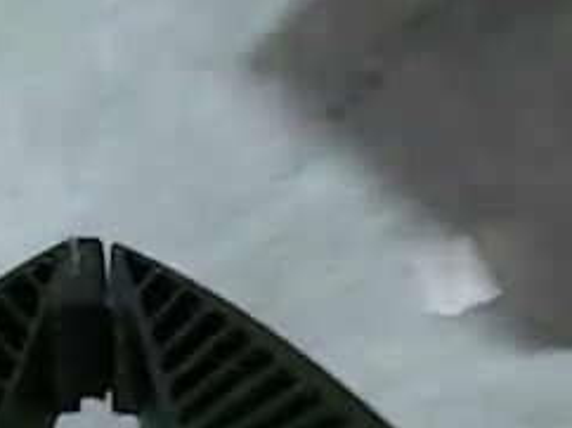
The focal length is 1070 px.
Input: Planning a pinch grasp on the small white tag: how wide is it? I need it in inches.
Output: 0.6 inches.
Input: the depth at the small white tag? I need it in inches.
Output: 9.3 inches.
